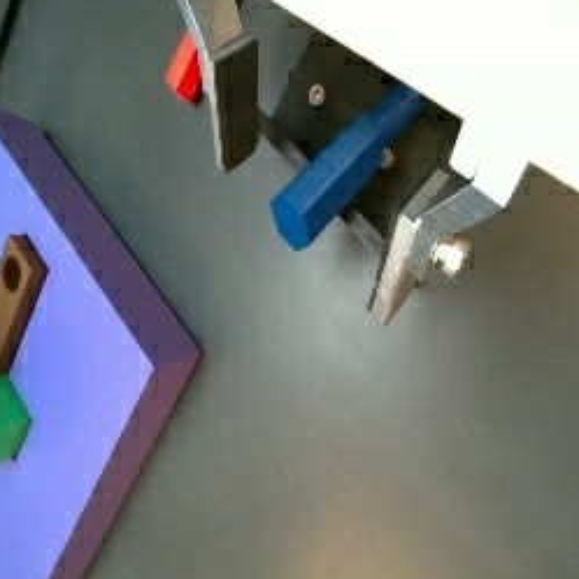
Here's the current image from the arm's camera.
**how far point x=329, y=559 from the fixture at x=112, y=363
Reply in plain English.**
Straight line: 16.7 centimetres.

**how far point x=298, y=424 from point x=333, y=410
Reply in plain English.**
Straight line: 2.5 centimetres.

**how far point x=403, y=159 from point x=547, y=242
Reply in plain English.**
Straight line: 8.0 centimetres.

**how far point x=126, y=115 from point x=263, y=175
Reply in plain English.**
Straight line: 13.0 centimetres.

